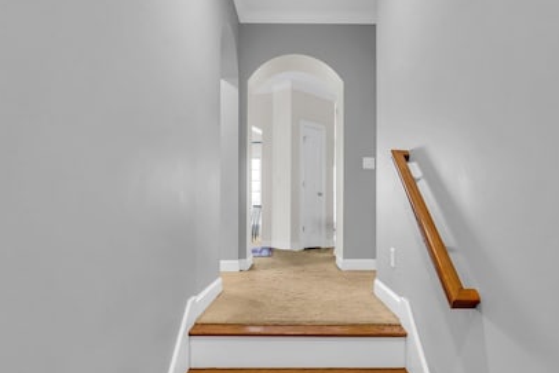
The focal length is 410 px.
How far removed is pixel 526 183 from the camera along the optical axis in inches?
38.4

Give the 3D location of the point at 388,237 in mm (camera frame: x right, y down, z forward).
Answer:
(695, 327, 2534)

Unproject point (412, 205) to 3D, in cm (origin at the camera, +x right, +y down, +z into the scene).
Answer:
(56, 8, 169)

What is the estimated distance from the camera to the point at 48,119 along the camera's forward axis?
88 cm

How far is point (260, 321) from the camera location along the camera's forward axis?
2.13 m

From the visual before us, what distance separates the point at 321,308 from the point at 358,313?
237mm

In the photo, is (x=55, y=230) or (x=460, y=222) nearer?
(x=55, y=230)

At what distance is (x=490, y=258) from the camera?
1156 millimetres

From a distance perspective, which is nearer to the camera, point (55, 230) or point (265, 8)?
point (55, 230)

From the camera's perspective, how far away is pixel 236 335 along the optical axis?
203 centimetres

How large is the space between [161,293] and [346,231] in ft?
9.13

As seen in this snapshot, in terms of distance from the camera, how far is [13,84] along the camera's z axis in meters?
0.77

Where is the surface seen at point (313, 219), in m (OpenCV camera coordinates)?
(0.56, 0.56, 6.67)

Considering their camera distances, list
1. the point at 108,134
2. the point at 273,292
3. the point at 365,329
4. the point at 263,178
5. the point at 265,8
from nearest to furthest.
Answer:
the point at 108,134
the point at 365,329
the point at 273,292
the point at 265,8
the point at 263,178

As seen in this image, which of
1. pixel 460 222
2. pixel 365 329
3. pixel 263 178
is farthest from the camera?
pixel 263 178

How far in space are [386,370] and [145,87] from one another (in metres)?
1.69

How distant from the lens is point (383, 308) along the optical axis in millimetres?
2406

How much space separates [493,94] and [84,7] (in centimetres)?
111

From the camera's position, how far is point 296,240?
6380 millimetres

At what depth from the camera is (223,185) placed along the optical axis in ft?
13.3

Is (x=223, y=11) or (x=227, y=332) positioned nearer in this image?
(x=227, y=332)

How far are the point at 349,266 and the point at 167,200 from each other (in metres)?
2.78

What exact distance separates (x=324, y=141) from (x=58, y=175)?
632cm
